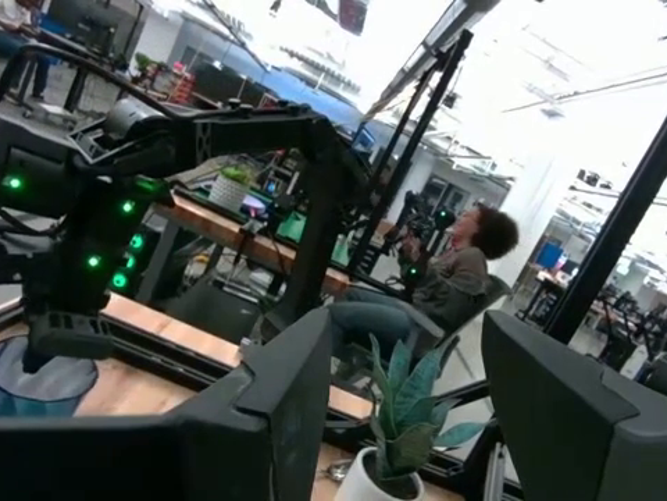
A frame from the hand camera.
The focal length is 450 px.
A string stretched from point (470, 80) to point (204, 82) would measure 3.0 m.
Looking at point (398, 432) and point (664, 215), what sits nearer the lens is point (398, 432).
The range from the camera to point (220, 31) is 5.1 m.
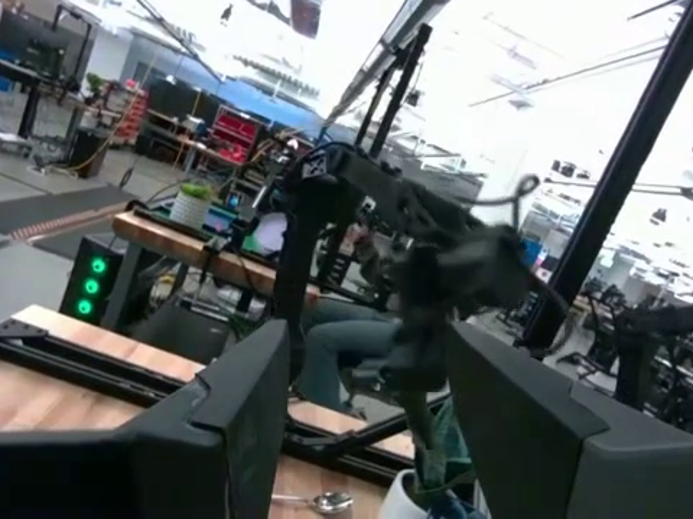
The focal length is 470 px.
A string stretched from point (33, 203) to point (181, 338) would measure 2.6 m.
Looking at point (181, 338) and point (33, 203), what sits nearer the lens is point (181, 338).
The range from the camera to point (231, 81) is 5.1 m.
